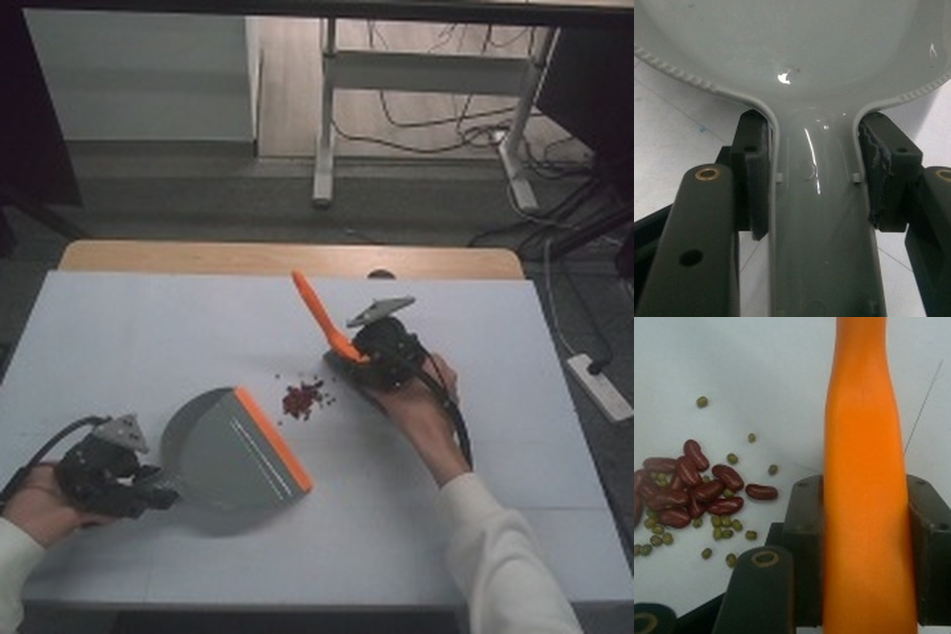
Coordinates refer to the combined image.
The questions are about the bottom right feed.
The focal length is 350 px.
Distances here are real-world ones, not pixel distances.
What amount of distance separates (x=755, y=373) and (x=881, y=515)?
13.3 centimetres

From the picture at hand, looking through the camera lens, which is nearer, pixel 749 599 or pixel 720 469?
pixel 749 599

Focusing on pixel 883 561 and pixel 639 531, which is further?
pixel 639 531

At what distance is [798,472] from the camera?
169 mm

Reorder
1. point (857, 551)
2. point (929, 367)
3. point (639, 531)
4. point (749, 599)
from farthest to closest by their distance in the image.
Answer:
point (929, 367)
point (639, 531)
point (857, 551)
point (749, 599)

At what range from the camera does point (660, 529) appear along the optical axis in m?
0.15

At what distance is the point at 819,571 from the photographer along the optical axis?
7.7 centimetres

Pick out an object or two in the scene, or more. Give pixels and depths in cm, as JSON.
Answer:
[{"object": "orange brush handle", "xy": [862, 453], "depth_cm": 9.3}]

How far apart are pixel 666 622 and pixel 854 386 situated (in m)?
0.08

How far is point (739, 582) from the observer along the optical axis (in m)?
0.06

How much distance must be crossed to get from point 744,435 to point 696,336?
7.0 cm

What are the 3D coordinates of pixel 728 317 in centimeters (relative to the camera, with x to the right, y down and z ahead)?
(-3.6, -9.2, 20.8)

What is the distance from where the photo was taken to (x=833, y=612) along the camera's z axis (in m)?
0.08

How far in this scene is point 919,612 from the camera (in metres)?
0.08

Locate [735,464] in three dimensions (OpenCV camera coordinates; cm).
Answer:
(-2.7, -0.5, 16.9)

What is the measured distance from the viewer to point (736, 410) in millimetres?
183

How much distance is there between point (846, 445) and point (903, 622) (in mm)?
47

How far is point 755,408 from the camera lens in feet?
0.60
